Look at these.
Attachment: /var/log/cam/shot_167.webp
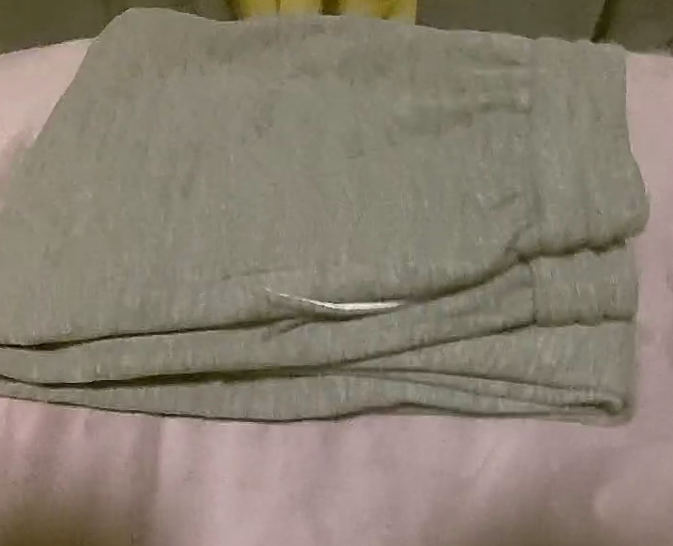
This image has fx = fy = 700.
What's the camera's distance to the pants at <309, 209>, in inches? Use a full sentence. The pants at <309, 209> sits 13.5 in from the camera.
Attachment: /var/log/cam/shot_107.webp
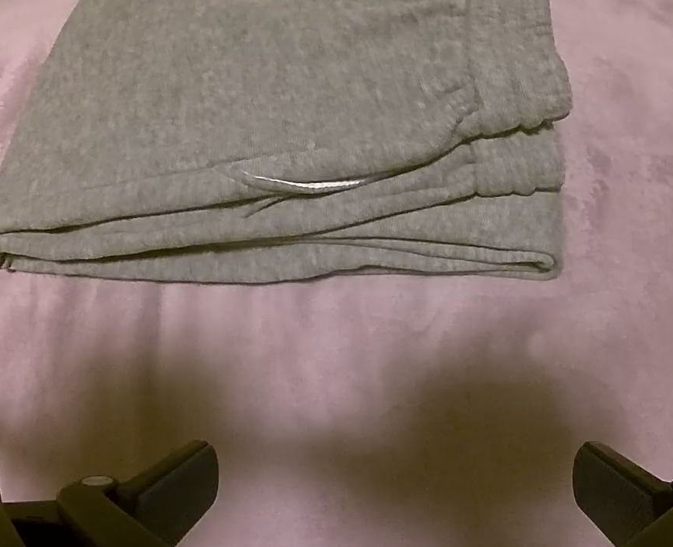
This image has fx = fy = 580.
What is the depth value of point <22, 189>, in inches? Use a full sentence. The camera sees point <22, 189> at a depth of 12.4 in.
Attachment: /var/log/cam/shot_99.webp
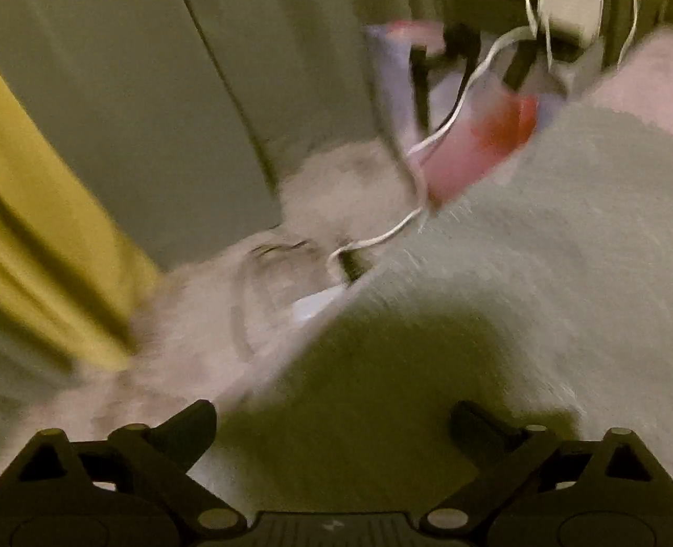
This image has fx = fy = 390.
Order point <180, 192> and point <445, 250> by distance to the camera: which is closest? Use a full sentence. Between point <180, 192> and point <445, 250>, the lens is nearest to point <445, 250>.
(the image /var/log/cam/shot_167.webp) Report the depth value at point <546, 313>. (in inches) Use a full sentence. The camera is separated from point <546, 313> by 12.1 in.
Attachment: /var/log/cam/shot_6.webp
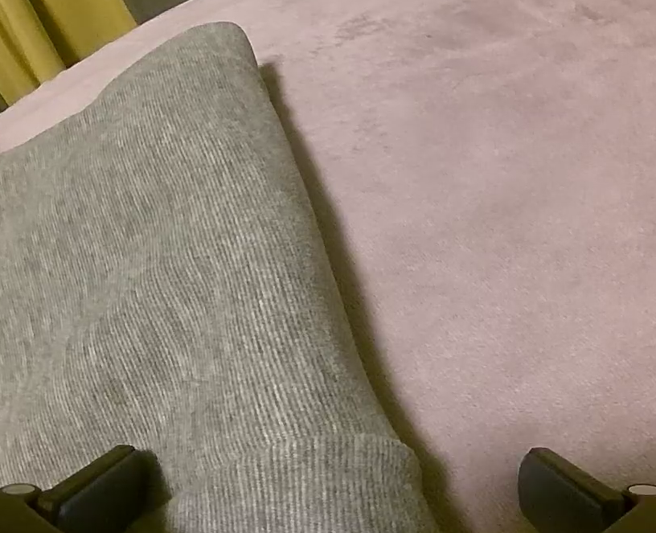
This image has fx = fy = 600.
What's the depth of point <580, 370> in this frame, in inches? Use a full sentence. From the viewpoint of this photo, point <580, 370> is 5.9 in away.
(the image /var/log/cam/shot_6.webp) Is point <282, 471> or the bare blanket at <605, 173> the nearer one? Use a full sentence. Depth-wise, of point <282, 471> and the bare blanket at <605, 173>, the nearer is point <282, 471>.
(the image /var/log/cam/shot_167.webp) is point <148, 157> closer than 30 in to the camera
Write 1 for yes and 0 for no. 1
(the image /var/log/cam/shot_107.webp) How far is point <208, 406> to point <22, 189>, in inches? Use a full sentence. The distance separating point <208, 406> and point <22, 189> is roughly 6.9 in.
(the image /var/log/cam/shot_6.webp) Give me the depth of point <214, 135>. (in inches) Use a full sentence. The z-distance from the camera to point <214, 135> is 9.2 in.
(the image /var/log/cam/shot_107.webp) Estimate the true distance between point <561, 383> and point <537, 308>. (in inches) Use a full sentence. A straight line from point <561, 383> to point <537, 308> would be 1.8 in long.
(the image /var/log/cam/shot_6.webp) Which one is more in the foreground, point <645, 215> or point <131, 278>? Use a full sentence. Of point <645, 215> and point <131, 278>, the shallower in depth is point <645, 215>.
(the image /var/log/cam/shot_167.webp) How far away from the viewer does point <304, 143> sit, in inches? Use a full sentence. The distance between the lens and point <304, 143> is 15.0 in.
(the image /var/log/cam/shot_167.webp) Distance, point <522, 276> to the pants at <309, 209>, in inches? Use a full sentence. The pants at <309, 209> lies at a distance from point <522, 276> of about 4.2 in.
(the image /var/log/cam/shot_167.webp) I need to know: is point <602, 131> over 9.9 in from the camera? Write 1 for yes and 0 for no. 1
